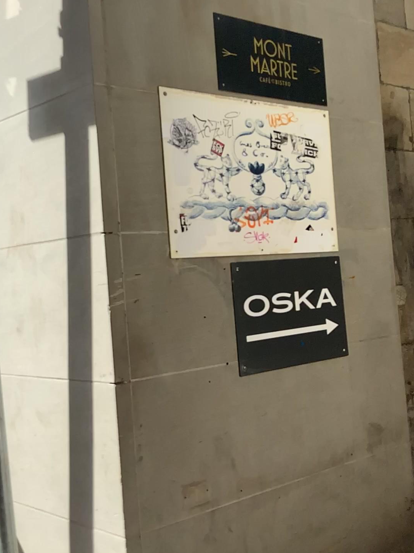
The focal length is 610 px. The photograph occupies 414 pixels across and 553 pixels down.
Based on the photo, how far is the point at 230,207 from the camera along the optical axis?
2158 mm

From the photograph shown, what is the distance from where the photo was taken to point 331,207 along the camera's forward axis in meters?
2.46

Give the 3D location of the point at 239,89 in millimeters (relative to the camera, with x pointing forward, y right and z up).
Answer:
(2212, 117, 681)

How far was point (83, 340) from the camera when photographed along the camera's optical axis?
197cm

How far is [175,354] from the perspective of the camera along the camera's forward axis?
2.00m

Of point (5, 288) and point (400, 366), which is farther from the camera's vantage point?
point (400, 366)

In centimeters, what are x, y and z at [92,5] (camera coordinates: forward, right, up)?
(190, -36, 85)

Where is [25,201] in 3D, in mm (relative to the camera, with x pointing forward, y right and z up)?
(2141, -635, 262)

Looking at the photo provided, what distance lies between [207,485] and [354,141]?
150cm

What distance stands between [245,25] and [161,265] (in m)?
0.97

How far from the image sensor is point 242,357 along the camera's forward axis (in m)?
2.16

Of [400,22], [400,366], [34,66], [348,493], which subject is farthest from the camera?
[400,22]

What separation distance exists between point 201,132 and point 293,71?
0.54 metres

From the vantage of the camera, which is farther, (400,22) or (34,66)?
(400,22)

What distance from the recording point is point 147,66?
1984mm

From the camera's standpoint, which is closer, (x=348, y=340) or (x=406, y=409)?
(x=348, y=340)

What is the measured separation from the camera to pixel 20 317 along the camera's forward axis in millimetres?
2194

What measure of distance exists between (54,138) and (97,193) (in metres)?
0.29

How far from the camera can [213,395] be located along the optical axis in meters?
2.08

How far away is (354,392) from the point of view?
249 cm

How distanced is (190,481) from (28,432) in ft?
2.02

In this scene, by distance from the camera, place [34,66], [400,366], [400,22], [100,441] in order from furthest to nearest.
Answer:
[400,22] → [400,366] → [34,66] → [100,441]

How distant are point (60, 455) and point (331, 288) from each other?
1193mm
